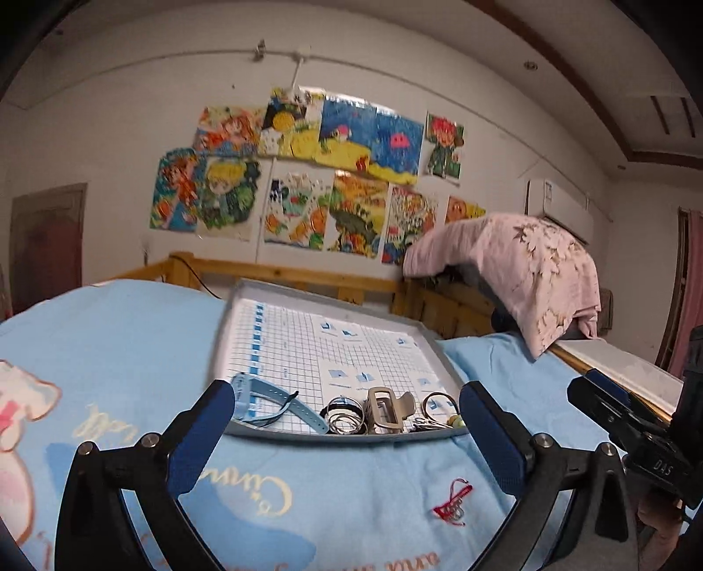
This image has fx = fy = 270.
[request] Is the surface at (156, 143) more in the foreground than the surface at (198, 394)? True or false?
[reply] false
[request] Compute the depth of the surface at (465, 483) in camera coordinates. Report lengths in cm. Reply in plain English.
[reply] The surface at (465, 483) has a depth from the camera of 22.7 cm.
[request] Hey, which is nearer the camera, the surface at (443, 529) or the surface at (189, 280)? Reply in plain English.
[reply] Of the two, the surface at (443, 529) and the surface at (189, 280), the one nearest the camera is the surface at (443, 529).
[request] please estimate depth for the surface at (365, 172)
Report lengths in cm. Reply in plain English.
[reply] The z-distance from the camera to the surface at (365, 172) is 110.8 cm.
